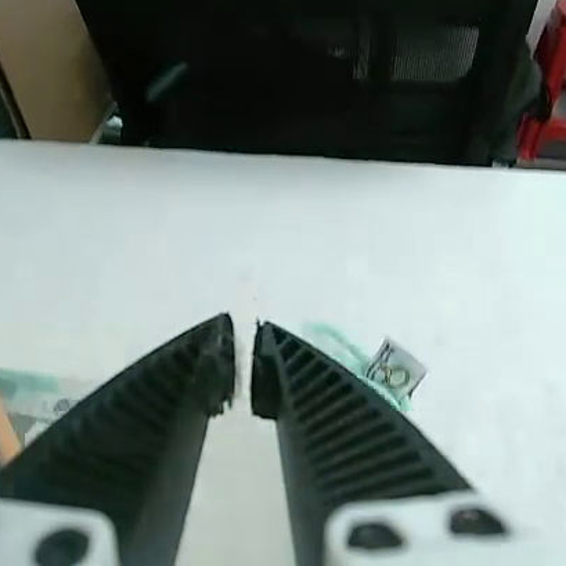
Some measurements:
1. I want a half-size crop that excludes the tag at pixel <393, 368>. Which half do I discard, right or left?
Right
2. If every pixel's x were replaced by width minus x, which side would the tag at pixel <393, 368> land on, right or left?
Left
